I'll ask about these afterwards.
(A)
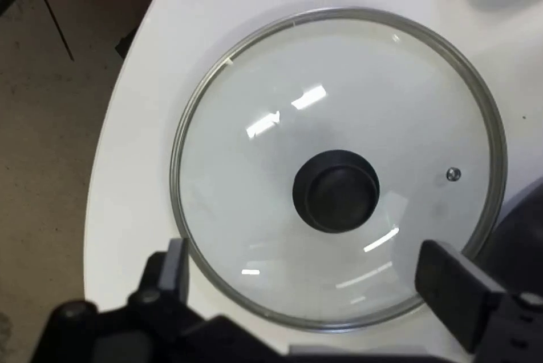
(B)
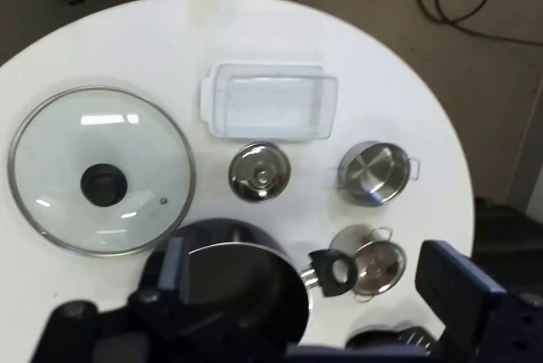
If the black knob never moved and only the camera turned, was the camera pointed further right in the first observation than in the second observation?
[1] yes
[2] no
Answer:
[2] no
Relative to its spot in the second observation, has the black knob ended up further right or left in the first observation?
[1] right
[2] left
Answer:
[1] right
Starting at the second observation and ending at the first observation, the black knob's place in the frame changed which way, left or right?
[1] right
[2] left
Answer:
[1] right
